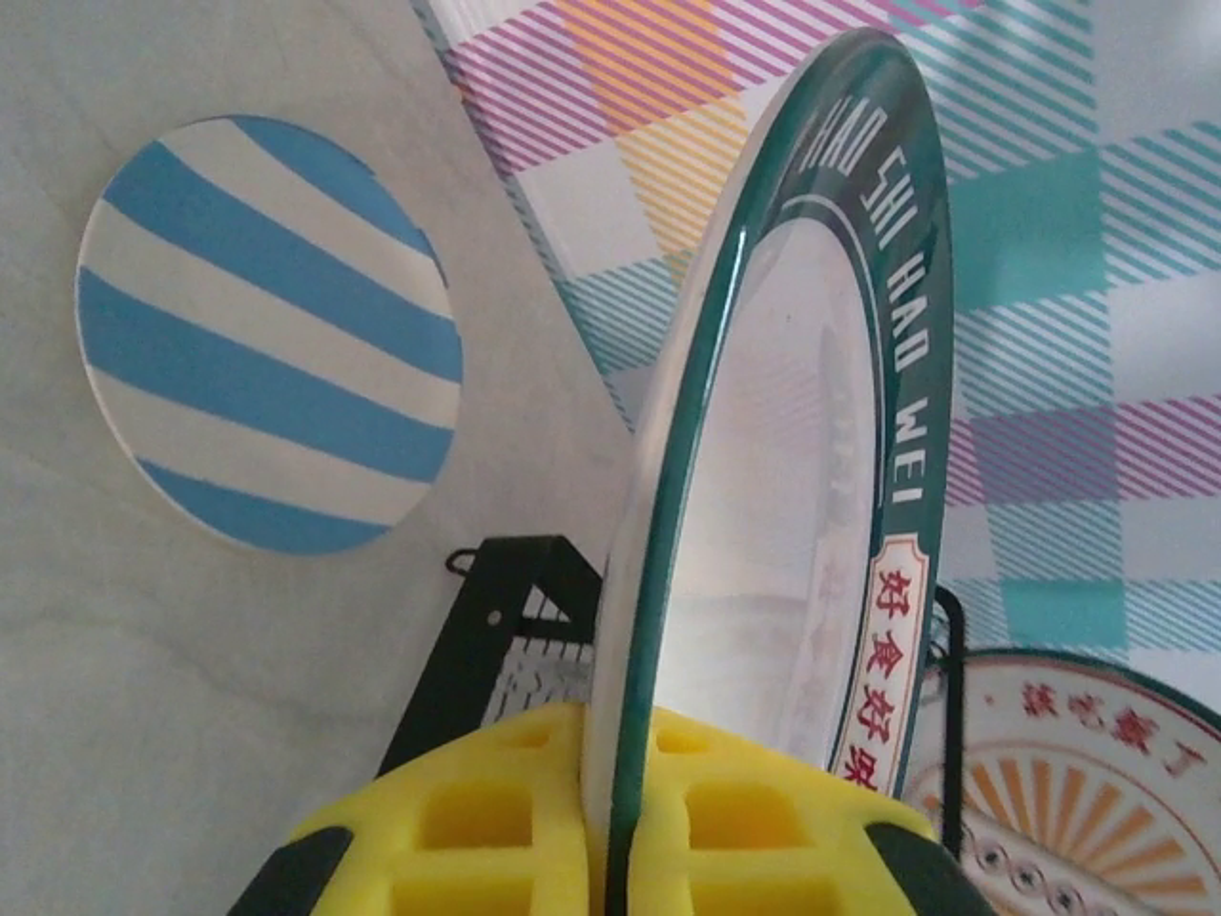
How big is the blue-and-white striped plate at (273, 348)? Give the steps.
Actual span ≈ 19.7 cm
Edges: (169, 134), (370, 537)
Apparent span = √((370 − 169)² + (537 − 134)²) = 450 px
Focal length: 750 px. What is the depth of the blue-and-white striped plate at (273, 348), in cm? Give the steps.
Distance = focal length × actual span / apparent span = 750 × 19.7 / 450 = 32.8 cm
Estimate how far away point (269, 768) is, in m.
0.337
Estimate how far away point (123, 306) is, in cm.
28.8
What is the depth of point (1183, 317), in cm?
43.3
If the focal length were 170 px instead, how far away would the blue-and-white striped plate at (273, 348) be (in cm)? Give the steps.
Distance = focal length × actual span / apparent span = 170 × 19.7 / 450 = 7.4 cm
